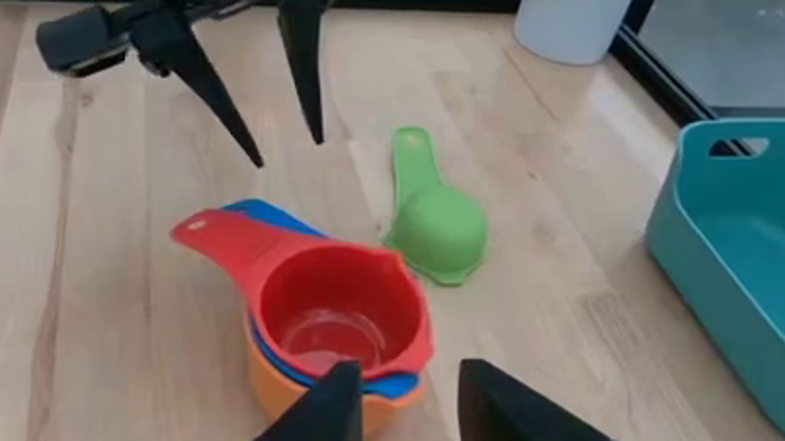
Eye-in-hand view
From the end effector fingertips to the orange cup at (x=276, y=391) it is 0.17 metres.
The straight-line distance between the gripper tips and the small red plastic measuring cup at (x=332, y=295) is 0.20 metres.
